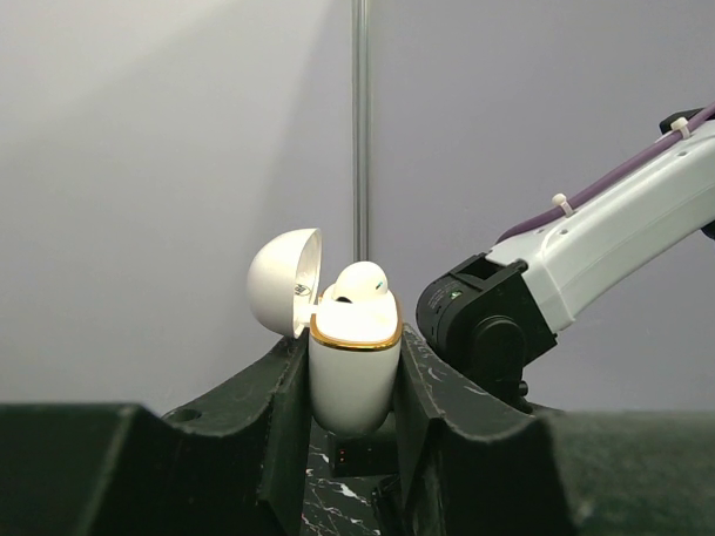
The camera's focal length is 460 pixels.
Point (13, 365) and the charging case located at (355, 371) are 64.7 cm apart.
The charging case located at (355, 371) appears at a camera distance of 10.3 cm.
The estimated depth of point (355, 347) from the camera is 10.2 cm.
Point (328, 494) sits 56.2 cm from the camera.
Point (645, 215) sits 28.3 cm from the camera.
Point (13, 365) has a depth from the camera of 57.2 cm.
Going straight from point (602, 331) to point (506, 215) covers 26.5 cm.
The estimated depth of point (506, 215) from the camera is 86.1 cm.
